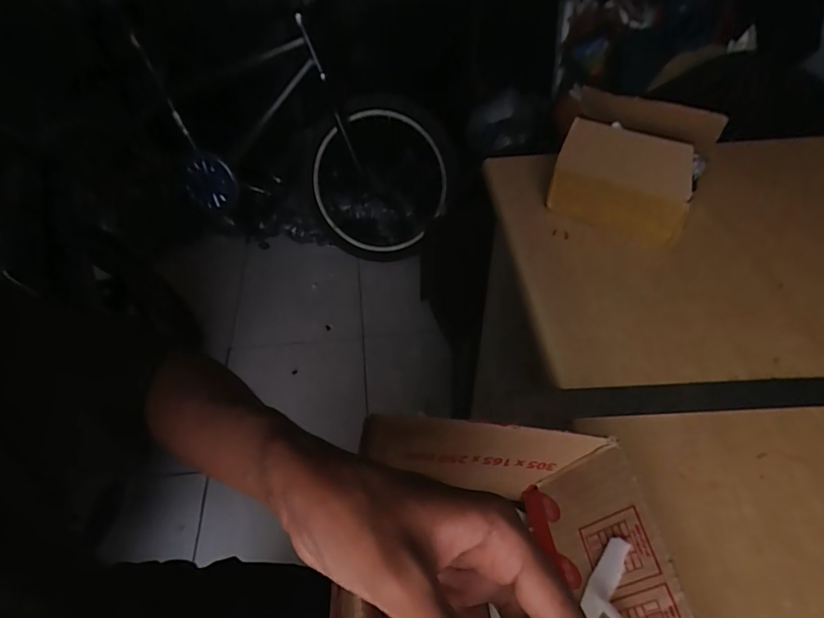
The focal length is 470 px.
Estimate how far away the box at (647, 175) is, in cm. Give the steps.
Endpoints: (563, 141), (695, 182)
Real span ≈ 14.1 cm
Span in pixels = √((695 − 563)² + (182 − 141)²) = 138 px
Distance from the camera = focal length × real span / span in pixels = 470 × 14.1 / 138 = 48.0 cm
